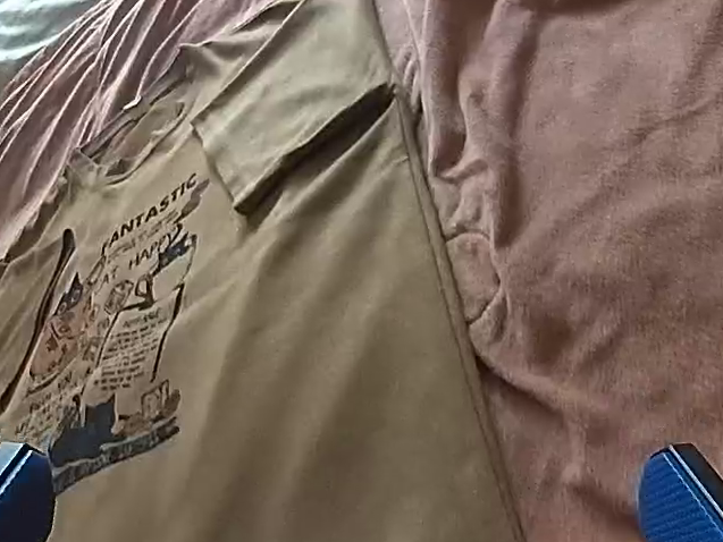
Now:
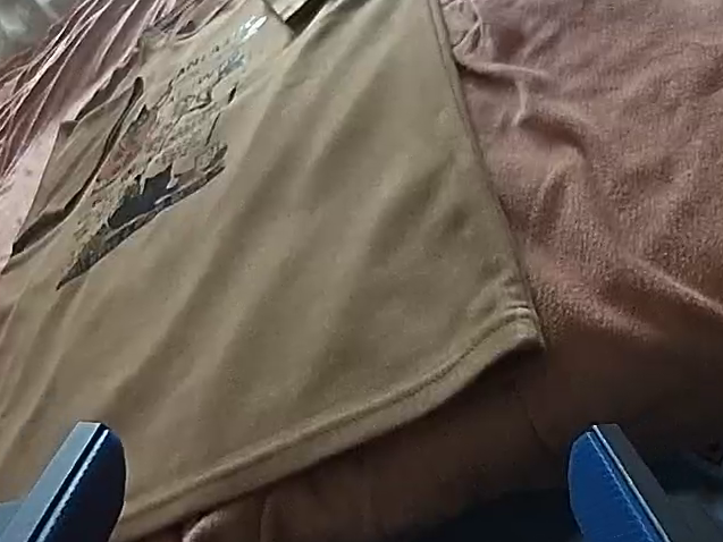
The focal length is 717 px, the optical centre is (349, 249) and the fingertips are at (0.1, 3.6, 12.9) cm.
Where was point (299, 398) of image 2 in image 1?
out of view
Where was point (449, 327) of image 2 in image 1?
out of view
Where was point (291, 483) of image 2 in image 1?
out of view
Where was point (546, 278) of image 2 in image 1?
out of view
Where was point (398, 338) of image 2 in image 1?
out of view
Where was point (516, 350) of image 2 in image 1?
out of view
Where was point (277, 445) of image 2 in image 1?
out of view
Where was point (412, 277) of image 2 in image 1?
out of view
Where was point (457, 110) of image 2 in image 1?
[487, 454]
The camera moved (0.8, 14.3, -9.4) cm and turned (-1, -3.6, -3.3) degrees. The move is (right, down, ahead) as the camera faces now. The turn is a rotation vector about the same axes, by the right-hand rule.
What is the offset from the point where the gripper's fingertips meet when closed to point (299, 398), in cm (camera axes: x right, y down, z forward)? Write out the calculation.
Same point in image 1: out of view, so can't triangulate
Estimated depth ≈ 30.8 cm
Right of the camera = (x - centre x) × depth / focal length = (299 - 349) × 30.8 / 717 = -2.1 cm
Down from the camera = (y - centre y) × depth / focal length = (398 - 249) × 30.8 / 717 = 6.4 cm
From the fingertips = (right, down, depth) - fingertips = (-2.1, 6.4, 30.8) - (0.1, 3.6, 12.9) = (-2.2, 2.8, 17.9) cm
Is that point where the fingertips would close? no
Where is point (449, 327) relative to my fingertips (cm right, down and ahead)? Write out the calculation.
Same point in image 1: out of view, so can't triangulate
Estimated depth ≈ 27.9 cm
Right of the camera = (x - centre x) × depth / focal length = (449 - 349) × 27.9 / 717 = 3.9 cm
Down from the camera = (y - centre y) × depth / focal length = (327 - 249) × 27.9 / 717 = 3.0 cm
From the fingertips = (right, down, depth) - fingertips = (3.9, 3.0, 27.9) - (0.1, 3.6, 12.9) = (3.8, -0.6, 15.0) cm
Is that point where the fingertips would close? no
